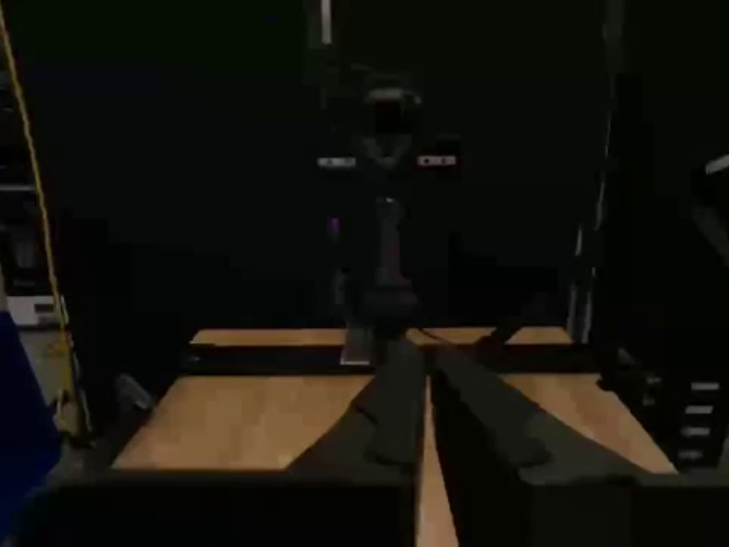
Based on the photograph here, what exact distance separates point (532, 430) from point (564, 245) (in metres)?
1.402

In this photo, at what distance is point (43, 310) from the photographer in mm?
2481

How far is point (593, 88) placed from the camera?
1231 millimetres

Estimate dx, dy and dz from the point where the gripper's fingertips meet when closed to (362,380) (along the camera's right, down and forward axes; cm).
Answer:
(-1.7, 15.8, 70.8)

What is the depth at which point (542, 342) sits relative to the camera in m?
0.891

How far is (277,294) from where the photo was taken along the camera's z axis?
1.405 meters

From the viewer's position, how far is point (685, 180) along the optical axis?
1.270 metres

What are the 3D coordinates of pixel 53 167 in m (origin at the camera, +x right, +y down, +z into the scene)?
(-0.852, -0.289, 1.366)

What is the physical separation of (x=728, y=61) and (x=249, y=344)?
131.8 cm

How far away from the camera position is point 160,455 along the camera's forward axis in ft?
2.151

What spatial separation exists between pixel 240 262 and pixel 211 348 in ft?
1.675

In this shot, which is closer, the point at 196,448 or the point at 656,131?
the point at 196,448

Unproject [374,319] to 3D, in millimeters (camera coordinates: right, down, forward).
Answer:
(17, 76, 807)

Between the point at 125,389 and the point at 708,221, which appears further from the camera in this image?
the point at 708,221

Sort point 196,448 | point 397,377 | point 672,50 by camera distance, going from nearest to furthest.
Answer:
point 397,377 → point 196,448 → point 672,50

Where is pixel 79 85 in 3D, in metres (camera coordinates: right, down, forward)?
(-0.734, -0.483, 1.283)

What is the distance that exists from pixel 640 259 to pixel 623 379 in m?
0.690

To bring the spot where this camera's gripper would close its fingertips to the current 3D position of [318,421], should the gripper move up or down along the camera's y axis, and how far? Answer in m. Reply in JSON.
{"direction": "down", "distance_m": 0.196}

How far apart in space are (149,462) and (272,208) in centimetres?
81.2

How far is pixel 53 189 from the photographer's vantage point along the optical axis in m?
1.385

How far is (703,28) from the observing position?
1166 millimetres

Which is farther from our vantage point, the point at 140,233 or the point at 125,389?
the point at 140,233

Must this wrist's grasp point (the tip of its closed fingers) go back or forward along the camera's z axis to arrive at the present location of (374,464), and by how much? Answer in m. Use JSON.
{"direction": "back", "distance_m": 0.052}

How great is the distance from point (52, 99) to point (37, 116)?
0.067 metres

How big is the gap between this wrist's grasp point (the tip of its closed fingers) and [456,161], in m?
0.552

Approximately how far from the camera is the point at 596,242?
133.1cm

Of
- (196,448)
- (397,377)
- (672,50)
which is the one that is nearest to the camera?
(397,377)
